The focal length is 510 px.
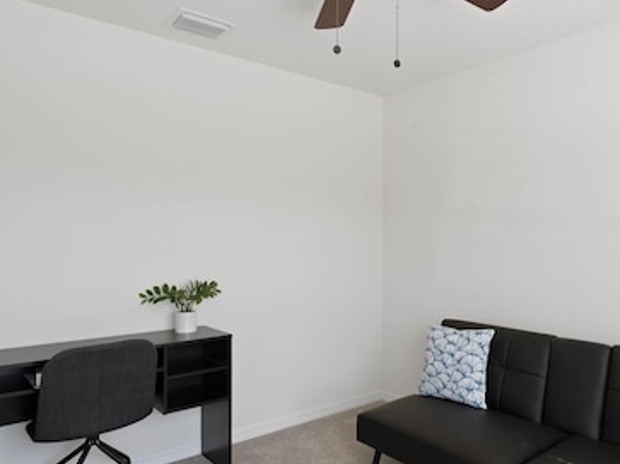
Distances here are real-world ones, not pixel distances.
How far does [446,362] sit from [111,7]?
2670 millimetres

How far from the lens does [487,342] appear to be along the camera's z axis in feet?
9.36

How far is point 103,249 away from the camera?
309cm

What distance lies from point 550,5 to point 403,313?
242 centimetres

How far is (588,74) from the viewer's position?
271 centimetres

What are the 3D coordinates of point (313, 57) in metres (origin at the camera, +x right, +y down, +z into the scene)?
(0.04, -1.15, 3.40)

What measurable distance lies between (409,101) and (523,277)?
170 cm

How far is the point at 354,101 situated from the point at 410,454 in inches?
106

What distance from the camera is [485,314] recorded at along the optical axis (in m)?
3.29

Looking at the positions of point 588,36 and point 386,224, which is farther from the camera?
point 386,224

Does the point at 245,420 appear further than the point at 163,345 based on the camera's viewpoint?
Yes

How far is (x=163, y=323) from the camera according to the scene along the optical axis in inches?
128

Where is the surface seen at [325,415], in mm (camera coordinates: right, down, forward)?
(134, 1398, 3880)

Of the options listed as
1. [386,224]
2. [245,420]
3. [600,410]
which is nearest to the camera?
[600,410]

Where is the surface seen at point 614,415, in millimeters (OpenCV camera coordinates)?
(1475, 895, 2260)

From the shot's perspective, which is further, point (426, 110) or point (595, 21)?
point (426, 110)

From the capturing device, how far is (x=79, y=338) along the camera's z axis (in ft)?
9.89

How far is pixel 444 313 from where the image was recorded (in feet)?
11.9

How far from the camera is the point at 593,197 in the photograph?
8.78 ft

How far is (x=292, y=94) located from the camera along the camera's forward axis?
3758mm

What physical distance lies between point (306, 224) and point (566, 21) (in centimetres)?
216

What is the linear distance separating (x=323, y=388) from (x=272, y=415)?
17.9 inches

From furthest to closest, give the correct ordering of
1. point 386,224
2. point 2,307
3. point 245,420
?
1. point 386,224
2. point 245,420
3. point 2,307
